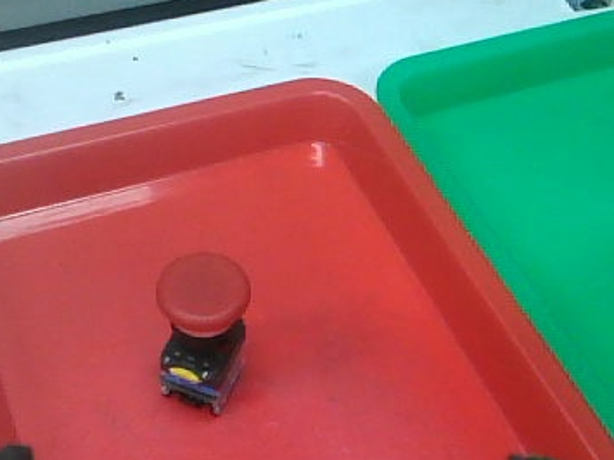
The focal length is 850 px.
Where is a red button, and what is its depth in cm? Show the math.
Pixel: (201, 286)
Endpoints: (156, 294), (249, 294)
Size in pixels = 249 - 156 = 93 px
True size ≈ 3.7 cm
Depth = focal length · true size / size in pixels = 850 · 3.7 / 93 = 33.8 cm
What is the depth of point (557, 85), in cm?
55.5
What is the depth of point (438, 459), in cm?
39.0
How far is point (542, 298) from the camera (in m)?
0.419
